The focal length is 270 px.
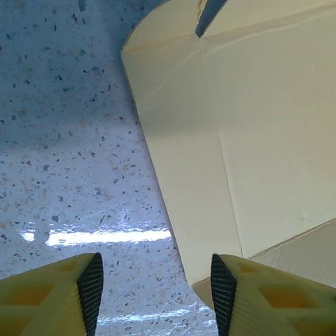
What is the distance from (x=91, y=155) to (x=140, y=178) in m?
0.029

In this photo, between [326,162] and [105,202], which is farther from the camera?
[326,162]

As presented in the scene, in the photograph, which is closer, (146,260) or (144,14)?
(144,14)

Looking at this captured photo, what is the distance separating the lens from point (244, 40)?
5.66 inches

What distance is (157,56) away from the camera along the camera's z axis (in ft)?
0.439

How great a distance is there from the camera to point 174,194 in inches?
6.25

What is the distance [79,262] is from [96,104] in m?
0.080

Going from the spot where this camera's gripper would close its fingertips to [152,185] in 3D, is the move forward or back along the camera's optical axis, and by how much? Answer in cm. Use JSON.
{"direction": "forward", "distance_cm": 6.0}

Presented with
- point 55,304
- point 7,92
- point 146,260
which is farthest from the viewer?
point 146,260

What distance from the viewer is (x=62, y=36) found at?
12.0 cm

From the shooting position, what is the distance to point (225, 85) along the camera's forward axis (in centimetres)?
14.8

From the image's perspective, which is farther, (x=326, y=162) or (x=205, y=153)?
(x=326, y=162)

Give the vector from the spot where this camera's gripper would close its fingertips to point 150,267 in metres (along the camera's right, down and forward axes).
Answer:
(-0.007, 0.028, 0.076)

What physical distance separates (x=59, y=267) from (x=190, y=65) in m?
0.111

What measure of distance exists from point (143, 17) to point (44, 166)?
0.086 m

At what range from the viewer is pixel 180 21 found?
13.2 cm

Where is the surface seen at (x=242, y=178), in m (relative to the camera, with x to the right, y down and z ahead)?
(0.045, 0.007, 0.168)

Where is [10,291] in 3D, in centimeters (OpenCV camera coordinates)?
(-3.7, 2.9, 6.2)

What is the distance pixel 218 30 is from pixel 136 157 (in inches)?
3.04

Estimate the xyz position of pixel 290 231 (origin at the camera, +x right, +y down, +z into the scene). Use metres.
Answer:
(0.085, 0.044, 0.192)

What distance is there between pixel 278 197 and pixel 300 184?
17 mm

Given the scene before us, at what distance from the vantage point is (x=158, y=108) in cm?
14.1

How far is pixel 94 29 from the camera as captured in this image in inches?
4.83

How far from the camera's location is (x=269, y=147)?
0.167 meters

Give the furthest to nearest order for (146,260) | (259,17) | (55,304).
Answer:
(146,260) > (259,17) > (55,304)

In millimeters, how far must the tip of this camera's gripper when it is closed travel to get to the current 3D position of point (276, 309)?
43

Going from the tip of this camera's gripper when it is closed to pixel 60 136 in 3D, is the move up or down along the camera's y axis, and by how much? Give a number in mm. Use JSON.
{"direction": "up", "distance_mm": 50}
